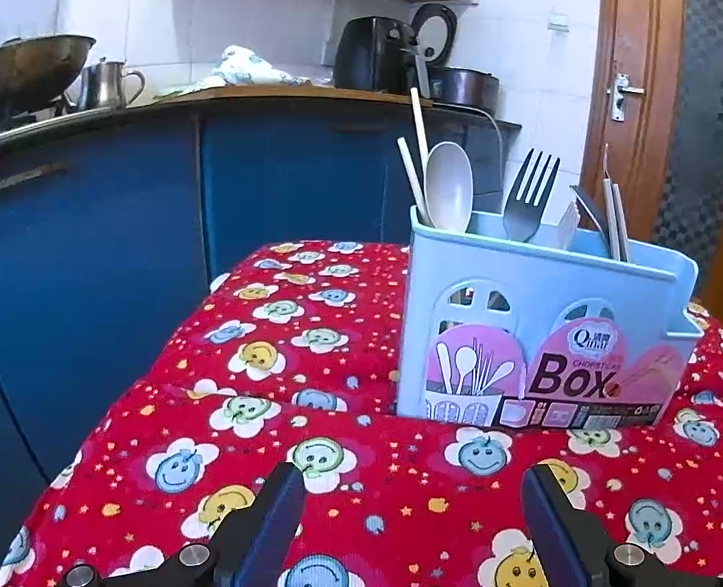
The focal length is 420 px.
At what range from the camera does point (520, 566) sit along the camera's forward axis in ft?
0.46

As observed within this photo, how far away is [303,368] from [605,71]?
1.49 m

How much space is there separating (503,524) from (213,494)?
0.453 feet

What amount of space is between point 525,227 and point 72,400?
2.042ft

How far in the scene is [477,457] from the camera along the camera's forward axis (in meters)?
0.20

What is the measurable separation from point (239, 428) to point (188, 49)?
112.8 centimetres

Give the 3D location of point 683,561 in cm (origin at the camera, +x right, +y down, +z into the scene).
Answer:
(14.7, 12.0, 12.3)

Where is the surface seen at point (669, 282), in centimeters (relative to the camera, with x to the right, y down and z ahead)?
(16.2, -1.2, 18.3)

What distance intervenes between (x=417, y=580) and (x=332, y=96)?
75.8 centimetres

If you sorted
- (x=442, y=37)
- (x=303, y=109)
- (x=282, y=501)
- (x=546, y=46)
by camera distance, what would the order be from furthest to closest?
(x=442, y=37) > (x=546, y=46) > (x=303, y=109) > (x=282, y=501)

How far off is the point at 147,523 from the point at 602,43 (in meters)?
1.67

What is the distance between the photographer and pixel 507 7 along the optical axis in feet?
4.29

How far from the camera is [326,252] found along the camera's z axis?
0.51 metres

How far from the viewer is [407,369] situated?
0.23m

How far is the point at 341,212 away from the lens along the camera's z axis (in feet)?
2.92

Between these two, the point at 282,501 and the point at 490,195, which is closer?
the point at 282,501

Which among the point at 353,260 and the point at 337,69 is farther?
the point at 337,69

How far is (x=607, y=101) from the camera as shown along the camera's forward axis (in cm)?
119.2

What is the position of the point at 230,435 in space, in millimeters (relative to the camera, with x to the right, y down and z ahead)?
(-74, 76, 218)

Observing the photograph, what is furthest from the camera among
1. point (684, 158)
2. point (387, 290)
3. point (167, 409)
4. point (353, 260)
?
point (684, 158)

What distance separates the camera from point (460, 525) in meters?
0.16

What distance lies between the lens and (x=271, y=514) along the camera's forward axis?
0.09 m

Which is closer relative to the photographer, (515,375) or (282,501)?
(282,501)
